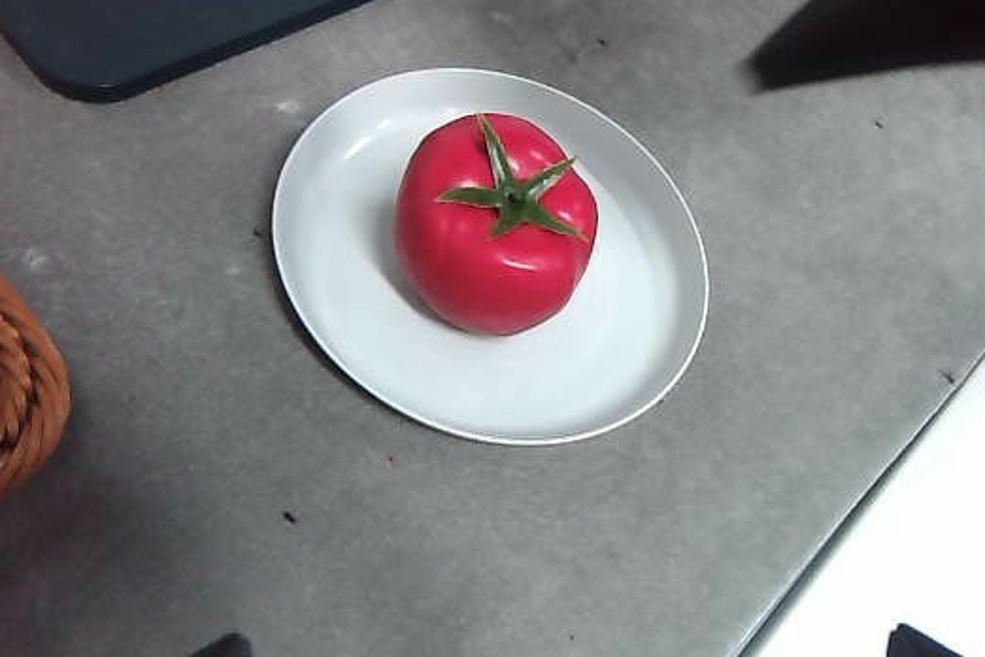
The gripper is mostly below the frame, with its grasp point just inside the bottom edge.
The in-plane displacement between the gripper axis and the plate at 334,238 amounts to 10 cm left and 3 cm up.
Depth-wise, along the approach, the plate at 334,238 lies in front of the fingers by 26 cm.
